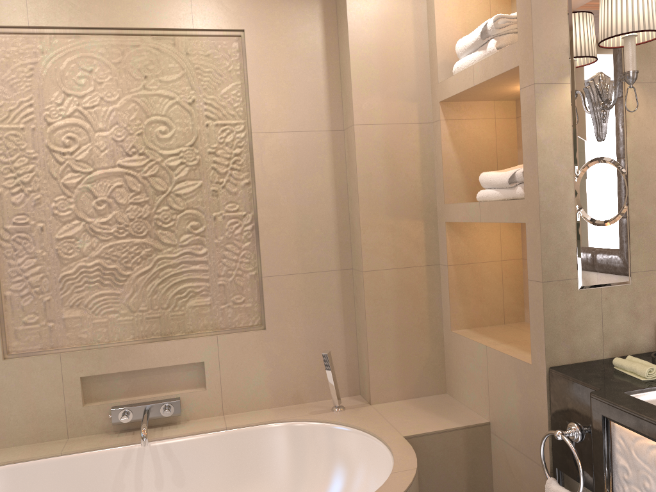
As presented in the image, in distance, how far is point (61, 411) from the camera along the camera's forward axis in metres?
2.36

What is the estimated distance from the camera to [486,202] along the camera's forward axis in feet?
7.07

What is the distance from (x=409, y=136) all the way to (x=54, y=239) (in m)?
1.57

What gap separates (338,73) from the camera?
2.59 m

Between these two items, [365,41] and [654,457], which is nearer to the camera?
[654,457]

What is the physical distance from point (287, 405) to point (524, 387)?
108 centimetres

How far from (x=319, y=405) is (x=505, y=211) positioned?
1208 mm

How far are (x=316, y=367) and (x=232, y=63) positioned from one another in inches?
55.8

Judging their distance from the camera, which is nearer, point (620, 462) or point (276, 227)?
point (620, 462)

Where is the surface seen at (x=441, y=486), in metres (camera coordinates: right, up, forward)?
(0.44, -0.94, 2.22)

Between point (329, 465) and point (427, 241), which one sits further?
point (427, 241)

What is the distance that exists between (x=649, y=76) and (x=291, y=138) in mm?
1402

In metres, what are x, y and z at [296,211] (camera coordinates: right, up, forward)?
(-0.14, 0.16, 2.57)

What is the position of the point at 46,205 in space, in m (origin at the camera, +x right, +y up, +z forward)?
(-1.16, 0.16, 2.33)

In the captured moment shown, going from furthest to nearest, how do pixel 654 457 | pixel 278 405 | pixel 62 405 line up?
pixel 278 405 → pixel 62 405 → pixel 654 457

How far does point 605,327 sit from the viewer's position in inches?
75.7

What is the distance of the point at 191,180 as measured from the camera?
8.12 ft

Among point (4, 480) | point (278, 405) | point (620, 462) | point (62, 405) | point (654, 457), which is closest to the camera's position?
point (654, 457)

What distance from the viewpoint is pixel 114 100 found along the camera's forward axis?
2376 mm

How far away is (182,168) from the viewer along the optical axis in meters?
2.46

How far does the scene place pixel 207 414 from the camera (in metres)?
2.51

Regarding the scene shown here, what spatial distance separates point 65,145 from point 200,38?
2.38 feet

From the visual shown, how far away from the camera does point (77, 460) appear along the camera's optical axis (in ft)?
7.31
